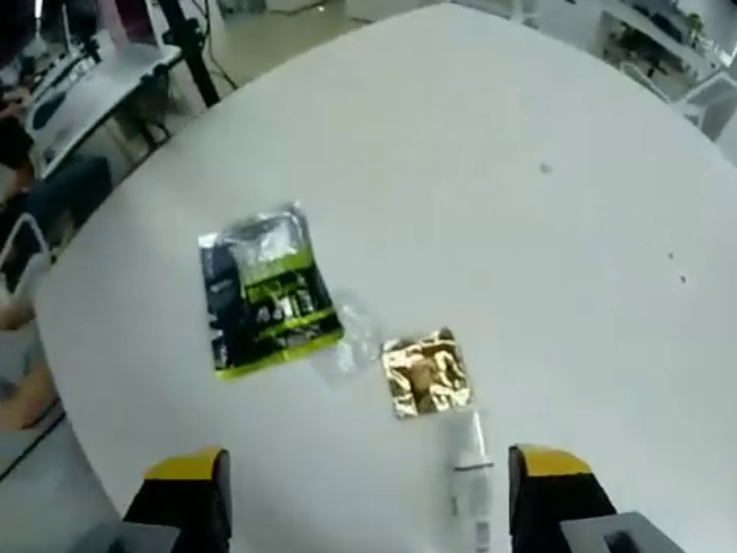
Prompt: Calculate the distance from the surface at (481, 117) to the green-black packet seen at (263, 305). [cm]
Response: 36.5 centimeters.

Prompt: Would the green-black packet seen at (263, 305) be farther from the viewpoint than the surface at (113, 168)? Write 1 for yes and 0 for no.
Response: 0

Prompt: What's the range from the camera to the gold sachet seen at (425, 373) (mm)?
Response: 251 millimeters.

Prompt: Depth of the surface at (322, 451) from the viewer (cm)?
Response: 22.8 centimeters.

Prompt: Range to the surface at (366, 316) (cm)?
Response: 27.7 centimeters.

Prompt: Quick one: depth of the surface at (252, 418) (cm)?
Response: 24.2 centimeters.

